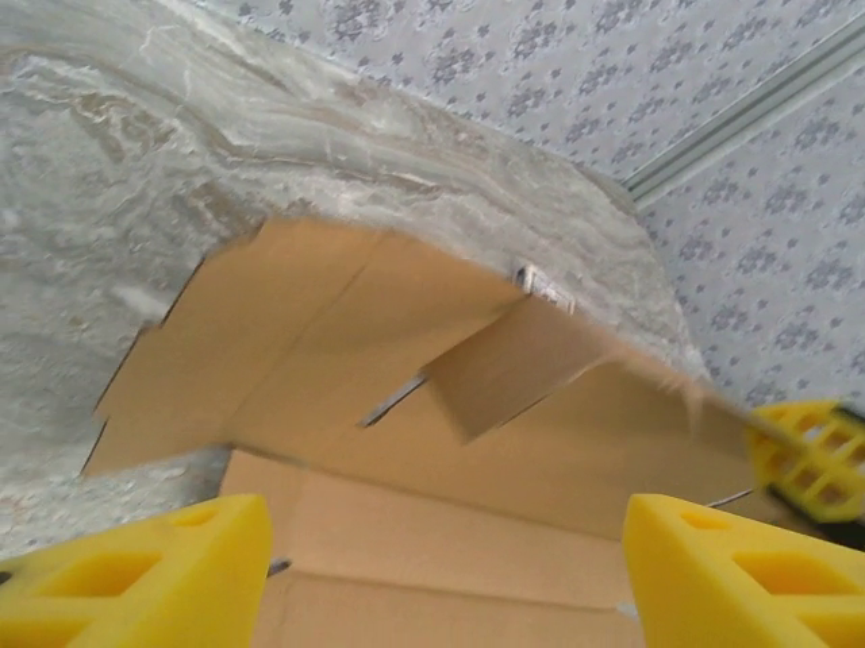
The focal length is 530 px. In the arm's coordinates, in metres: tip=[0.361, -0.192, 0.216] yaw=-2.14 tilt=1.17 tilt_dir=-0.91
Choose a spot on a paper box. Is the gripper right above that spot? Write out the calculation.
Paper box: pixel (338, 338)
Spot straight below the gripper: (158, 618)
Offset right in the image ≈ 0.008 m
Offset up in the image ≈ 0.081 m
Image right, in the arm's axes = (cos(yaw), sin(yaw)) = (cos(-2.14), sin(-2.14)) = (-0.539, -0.842)
Image up, in the arm's axes = (-sin(yaw), cos(yaw)) = (0.842, -0.539)
Move = offset right × image right + offset up × image up = 0.008 × (-0.539, -0.842) + 0.081 × (0.842, -0.539) = (0.064, -0.050) m
Target = tip + move = (0.361, -0.192) + (0.064, -0.050) = (0.425, -0.242) m
Length of the move = √(0.064² + (-0.050)²) = 0.081 m
Lined up (within 0.02 m)? 0.081 ≥ 0.02, so no
